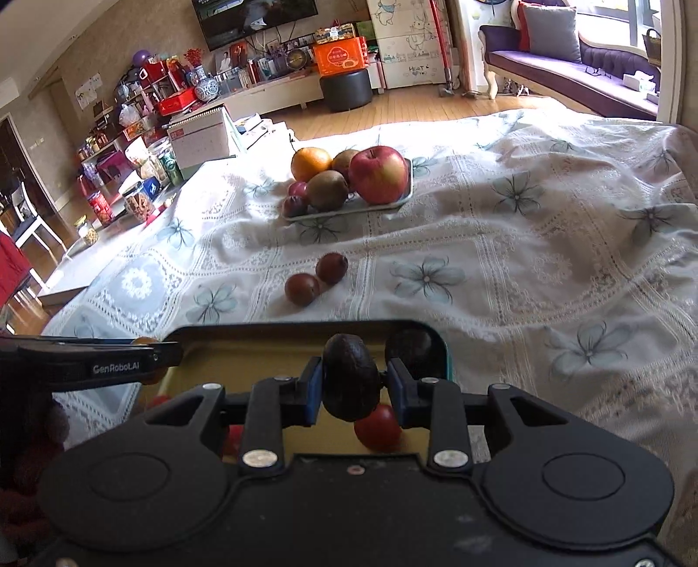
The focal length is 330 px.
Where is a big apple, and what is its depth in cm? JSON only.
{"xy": [379, 174], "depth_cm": 37.0}
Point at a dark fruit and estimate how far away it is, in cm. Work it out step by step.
Location: (330, 268)
Edges: (323, 281), (340, 253)
Size in the image = √((340 − 323)² + (281 − 253)²) = 33 px
Actual size ≈ 3.6 cm
Depth = focal length × actual size ÷ size in the image = 330 × 3.6 ÷ 33 = 36.0 cm
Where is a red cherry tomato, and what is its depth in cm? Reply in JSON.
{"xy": [379, 432], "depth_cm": 20.9}
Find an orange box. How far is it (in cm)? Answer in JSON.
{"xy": [343, 56], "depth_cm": 199.9}
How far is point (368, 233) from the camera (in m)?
0.414
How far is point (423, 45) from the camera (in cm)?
211.5
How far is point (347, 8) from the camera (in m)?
2.184
